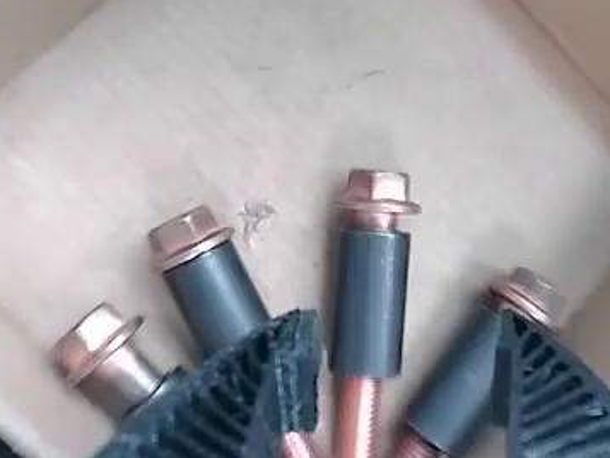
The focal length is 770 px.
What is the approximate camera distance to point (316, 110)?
0.684ft

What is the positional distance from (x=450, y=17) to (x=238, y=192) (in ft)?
0.251

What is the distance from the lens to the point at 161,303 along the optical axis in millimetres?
202

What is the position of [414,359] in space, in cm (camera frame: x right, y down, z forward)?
(3.0, 3.6, 21.0)

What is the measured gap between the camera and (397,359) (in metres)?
0.195

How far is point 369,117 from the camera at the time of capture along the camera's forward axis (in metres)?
0.210

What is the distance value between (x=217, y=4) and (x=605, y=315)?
13.0 centimetres

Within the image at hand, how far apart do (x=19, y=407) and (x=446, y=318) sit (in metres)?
0.108

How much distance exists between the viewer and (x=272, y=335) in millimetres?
123

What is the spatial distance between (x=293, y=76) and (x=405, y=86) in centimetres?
3.1

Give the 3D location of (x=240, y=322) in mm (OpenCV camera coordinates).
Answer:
(-15, 22, 188)

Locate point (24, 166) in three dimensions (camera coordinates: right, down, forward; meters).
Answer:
(-0.069, -0.016, 0.201)

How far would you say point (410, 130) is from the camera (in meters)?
0.211

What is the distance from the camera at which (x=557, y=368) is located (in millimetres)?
109

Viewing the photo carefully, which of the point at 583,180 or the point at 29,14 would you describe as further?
the point at 583,180

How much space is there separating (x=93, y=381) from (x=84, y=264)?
0.104 ft

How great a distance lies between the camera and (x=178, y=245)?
187mm

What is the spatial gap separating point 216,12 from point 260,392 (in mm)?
126

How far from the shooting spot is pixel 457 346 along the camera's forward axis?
0.668 ft
